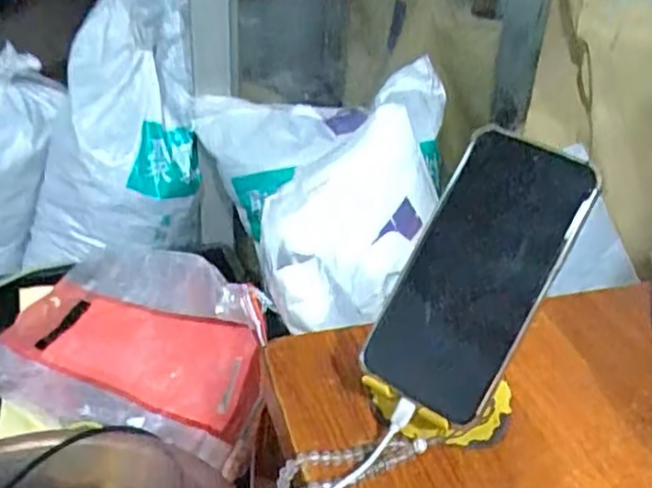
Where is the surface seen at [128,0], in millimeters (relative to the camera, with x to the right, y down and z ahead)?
(-303, -373, 1059)

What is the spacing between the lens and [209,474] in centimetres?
63.7

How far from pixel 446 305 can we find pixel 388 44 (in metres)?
1.061

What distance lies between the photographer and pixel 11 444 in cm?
63.7

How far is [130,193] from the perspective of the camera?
106.8 centimetres

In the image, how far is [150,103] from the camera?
1097mm

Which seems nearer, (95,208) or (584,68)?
(584,68)

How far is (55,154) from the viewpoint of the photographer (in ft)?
3.701

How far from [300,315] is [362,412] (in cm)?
17.2

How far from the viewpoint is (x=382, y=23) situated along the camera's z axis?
141.5 centimetres

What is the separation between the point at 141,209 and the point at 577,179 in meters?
0.812

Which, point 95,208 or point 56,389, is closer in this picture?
point 56,389

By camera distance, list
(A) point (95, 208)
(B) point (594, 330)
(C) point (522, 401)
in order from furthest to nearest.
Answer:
1. (A) point (95, 208)
2. (B) point (594, 330)
3. (C) point (522, 401)

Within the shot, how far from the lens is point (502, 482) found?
0.406m

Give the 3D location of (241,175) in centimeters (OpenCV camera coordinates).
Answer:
(-12.9, -10.5, 106.3)

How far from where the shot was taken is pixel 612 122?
107.7cm

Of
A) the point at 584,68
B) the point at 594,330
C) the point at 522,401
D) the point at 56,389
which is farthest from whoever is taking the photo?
the point at 584,68

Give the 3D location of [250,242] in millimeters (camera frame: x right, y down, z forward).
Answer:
(-125, -2, 1140)

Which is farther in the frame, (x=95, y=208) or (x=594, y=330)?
(x=95, y=208)

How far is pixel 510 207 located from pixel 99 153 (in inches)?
31.93

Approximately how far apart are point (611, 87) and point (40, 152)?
0.931 meters

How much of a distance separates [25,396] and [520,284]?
2.171 ft

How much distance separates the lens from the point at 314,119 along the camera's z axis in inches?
44.58
